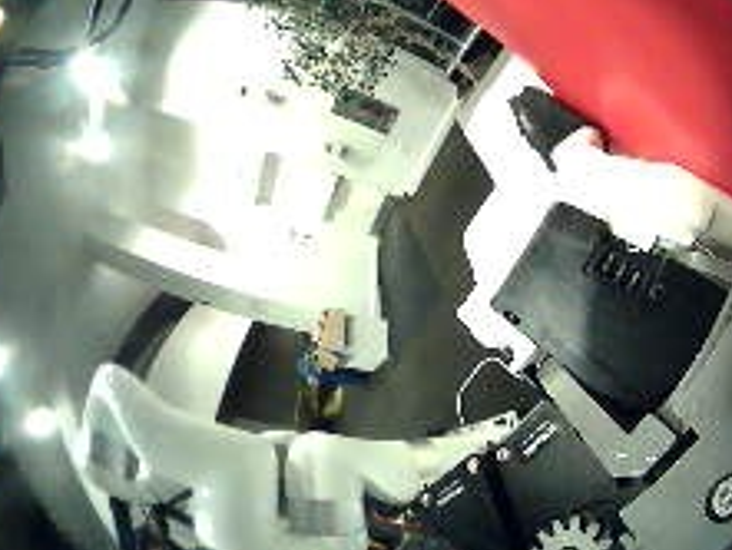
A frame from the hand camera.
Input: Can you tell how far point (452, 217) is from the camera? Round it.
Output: 211 centimeters
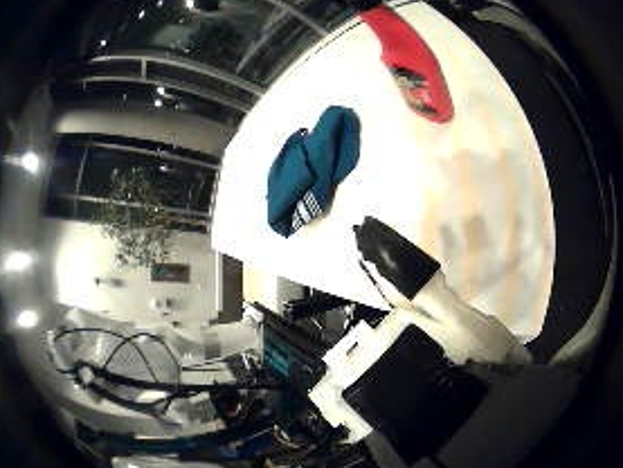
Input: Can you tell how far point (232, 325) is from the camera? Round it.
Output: 44 centimeters
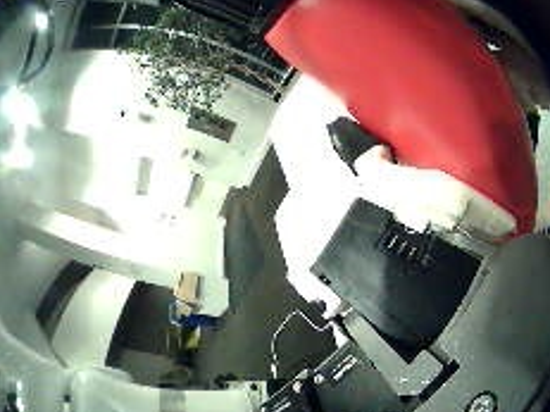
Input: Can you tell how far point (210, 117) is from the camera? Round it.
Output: 264 centimeters
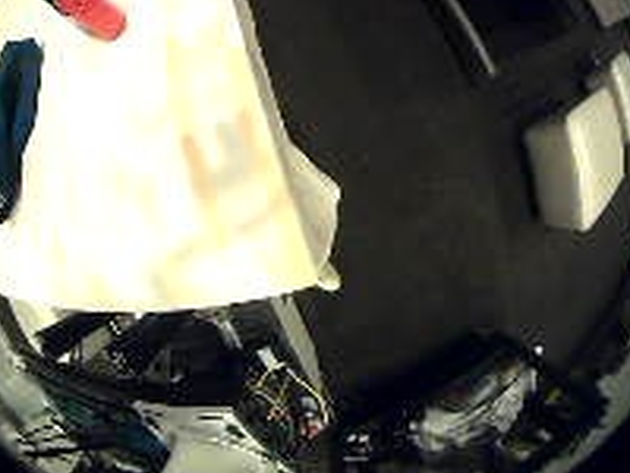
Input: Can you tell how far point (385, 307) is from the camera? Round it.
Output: 101 centimeters
